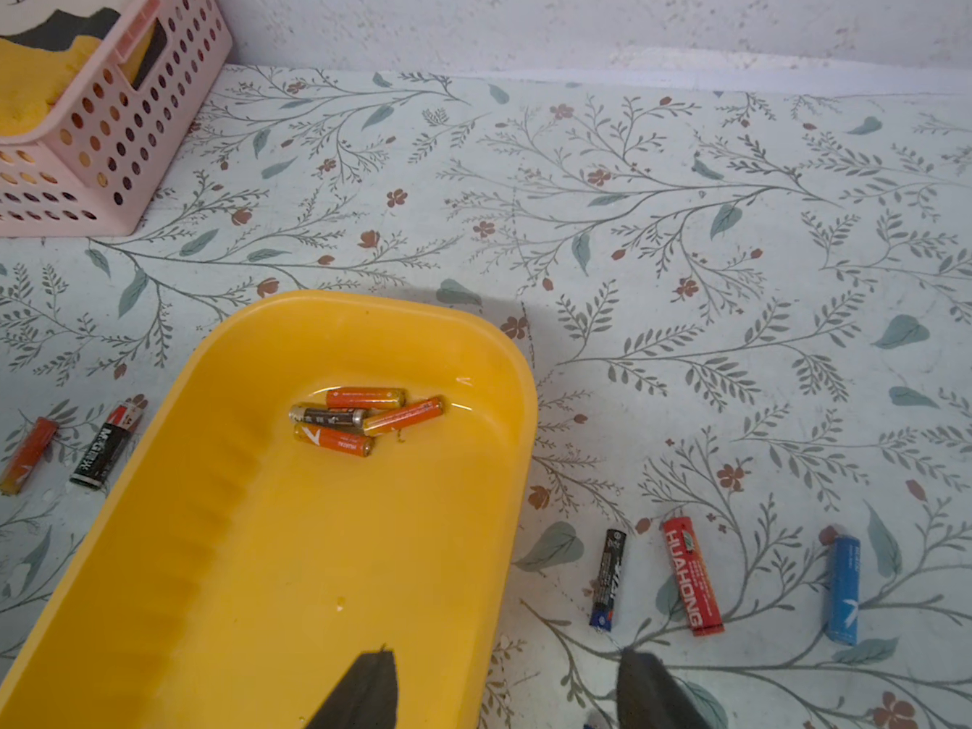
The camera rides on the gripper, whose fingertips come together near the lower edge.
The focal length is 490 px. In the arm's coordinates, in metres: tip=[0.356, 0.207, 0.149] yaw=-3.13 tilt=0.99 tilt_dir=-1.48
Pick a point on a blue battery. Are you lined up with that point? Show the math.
Blue battery: at (841, 628)
Going straight down, the gripper lands at: (541, 697)
Error right in the image: about 0.127 m
Error up in the image: about 0.025 m
Image right, in the arm's axes = (cos(yaw), sin(yaw)) = (cos(-3.13), sin(-3.13)) = (-1.000, -0.012)
Image up, in the arm's axes = (-sin(yaw), cos(yaw)) = (0.012, -1.000)
Move = error right * image right + error up * image up = 0.127 * (-1.000, -0.012) + 0.025 * (0.012, -1.000) = (-0.127, -0.027) m
Goal = tip + move = (0.356, 0.207) + (-0.127, -0.027) = (0.229, 0.180) m
Distance to move = sqrt((-0.127)^2 + (-0.027)^2) = 0.130 m
Lined up (within 0.02 m)? 0.130 >= 0.02, so no
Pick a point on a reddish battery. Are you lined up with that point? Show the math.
Reddish battery: at (692, 576)
Going straight down, the gripper lands at: (541, 697)
Error right in the image: about 0.069 m
Error up in the image: about 0.044 m
Image right, in the arm's axes = (cos(yaw), sin(yaw)) = (cos(-3.13), sin(-3.13)) = (-1.000, -0.012)
Image up, in the arm's axes = (-sin(yaw), cos(yaw)) = (0.012, -1.000)
Move = error right * image right + error up * image up = 0.069 * (-1.000, -0.012) + 0.044 * (0.012, -1.000) = (-0.068, -0.045) m
Goal = tip + move = (0.356, 0.207) + (-0.068, -0.045) = (0.288, 0.162) m
Distance to move = sqrt((-0.068)^2 + (-0.045)^2) = 0.082 m
Lined up (within 0.02 m)? 0.082 >= 0.02, so no
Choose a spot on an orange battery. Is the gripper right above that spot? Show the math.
Orange battery: at (329, 438)
Going straight down, the gripper lands at: (541, 697)
Error right in the image: about -0.111 m
Error up in the image: about 0.113 m
Image right, in the arm's axes = (cos(yaw), sin(yaw)) = (cos(-3.13), sin(-3.13)) = (-1.000, -0.012)
Image up, in the arm's axes = (-sin(yaw), cos(yaw)) = (0.012, -1.000)
Move = error right * image right + error up * image up = -0.111 * (-1.000, -0.012) + 0.113 * (0.012, -1.000) = (0.112, -0.112) m
Goal = tip + move = (0.356, 0.207) + (0.112, -0.112) = (0.468, 0.095) m
Distance to move = sqrt(0.112^2 + (-0.112)^2) = 0.158 m
Lined up (within 0.02 m)? 0.158 >= 0.02, so no
